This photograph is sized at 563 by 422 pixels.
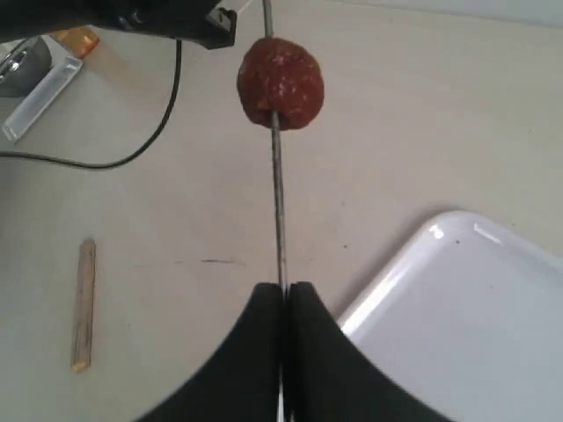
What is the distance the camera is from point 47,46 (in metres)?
1.25

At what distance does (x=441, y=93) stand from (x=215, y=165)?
0.27m

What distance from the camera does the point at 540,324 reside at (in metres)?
0.26

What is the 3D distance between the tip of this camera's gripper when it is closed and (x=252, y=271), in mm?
288

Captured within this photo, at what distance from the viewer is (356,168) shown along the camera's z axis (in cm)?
40.1

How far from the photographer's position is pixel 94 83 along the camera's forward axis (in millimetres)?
917

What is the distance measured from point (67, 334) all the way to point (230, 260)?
23.6 cm

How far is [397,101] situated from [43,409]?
0.48 m

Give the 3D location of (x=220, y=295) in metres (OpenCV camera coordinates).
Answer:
(-0.057, 0.097, 0.411)

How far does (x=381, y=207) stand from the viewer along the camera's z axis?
36.3 cm

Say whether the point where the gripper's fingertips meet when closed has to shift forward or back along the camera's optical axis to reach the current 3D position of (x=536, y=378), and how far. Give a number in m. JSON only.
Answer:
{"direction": "forward", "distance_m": 0.124}

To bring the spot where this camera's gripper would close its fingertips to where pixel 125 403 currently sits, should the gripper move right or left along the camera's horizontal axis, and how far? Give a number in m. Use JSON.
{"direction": "left", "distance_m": 0.145}

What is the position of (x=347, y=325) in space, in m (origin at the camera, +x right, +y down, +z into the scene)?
(0.048, 0.096, 0.315)

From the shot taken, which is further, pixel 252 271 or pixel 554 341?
pixel 252 271

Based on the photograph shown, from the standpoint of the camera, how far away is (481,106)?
0.36 m

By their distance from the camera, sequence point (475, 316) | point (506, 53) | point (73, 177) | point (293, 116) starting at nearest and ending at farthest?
point (293, 116) < point (475, 316) < point (506, 53) < point (73, 177)

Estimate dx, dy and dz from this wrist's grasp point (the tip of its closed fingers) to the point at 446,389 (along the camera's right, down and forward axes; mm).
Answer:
(99, 85, 146)

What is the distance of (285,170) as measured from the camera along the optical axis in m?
0.45

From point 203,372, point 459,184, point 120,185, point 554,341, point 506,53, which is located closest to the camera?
point 203,372

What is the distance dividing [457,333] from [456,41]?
27.9 centimetres

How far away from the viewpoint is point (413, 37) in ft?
1.49

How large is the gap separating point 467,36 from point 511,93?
3.58 inches

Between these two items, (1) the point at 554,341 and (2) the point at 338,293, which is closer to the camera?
(1) the point at 554,341

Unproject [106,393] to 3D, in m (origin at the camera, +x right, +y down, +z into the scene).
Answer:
(-0.168, 0.194, 0.424)

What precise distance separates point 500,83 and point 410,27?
138 mm

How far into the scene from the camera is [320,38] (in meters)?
0.55

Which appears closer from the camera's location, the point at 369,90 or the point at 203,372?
the point at 203,372
